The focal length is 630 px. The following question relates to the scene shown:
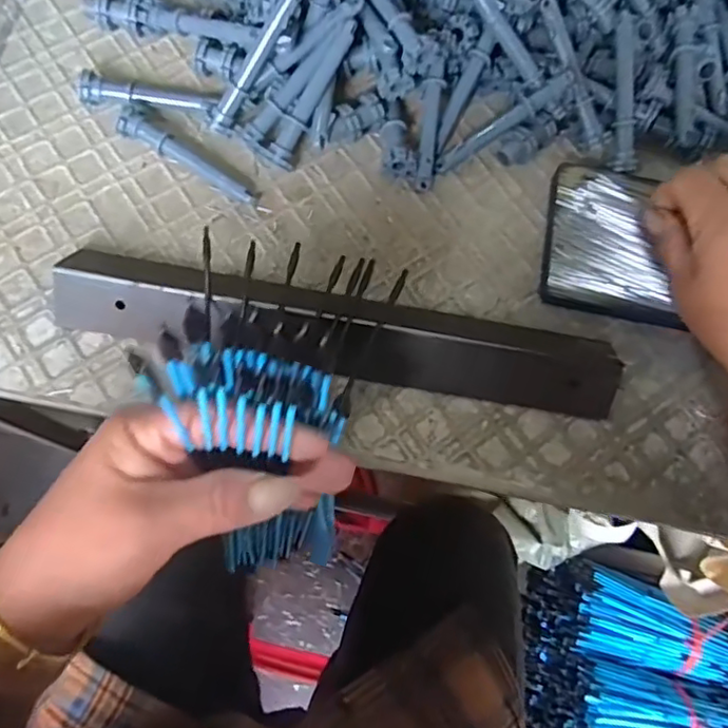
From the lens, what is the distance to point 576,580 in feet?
2.953

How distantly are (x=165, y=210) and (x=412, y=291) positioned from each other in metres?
0.159

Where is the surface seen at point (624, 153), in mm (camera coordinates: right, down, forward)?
(164, -133, 396)

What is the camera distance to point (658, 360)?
1.230 feet

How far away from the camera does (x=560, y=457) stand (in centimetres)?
35.6

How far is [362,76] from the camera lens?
0.417 m

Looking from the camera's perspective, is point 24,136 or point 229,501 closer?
point 229,501

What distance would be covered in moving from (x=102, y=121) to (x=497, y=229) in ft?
0.845

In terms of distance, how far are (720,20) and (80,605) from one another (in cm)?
51.1

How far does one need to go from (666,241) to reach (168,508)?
0.289 metres

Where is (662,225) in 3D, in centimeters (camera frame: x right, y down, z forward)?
(16.5, -7.7, 34.6)

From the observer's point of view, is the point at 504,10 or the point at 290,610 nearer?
the point at 504,10

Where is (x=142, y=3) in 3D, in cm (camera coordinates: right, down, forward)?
(-13.9, -22.7, 39.6)

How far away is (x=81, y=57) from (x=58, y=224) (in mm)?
120

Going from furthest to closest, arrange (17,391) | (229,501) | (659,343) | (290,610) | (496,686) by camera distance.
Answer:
(290,610) → (496,686) → (659,343) → (17,391) → (229,501)

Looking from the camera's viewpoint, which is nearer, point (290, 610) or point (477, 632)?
point (477, 632)

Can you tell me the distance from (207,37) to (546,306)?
0.887 feet

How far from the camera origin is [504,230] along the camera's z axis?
15.52 inches

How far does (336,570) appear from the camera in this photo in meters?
1.037

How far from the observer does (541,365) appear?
1.153 feet

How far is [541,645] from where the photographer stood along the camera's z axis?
0.955m

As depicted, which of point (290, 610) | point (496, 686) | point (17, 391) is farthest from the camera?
point (290, 610)

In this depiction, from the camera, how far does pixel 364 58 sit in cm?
40.0
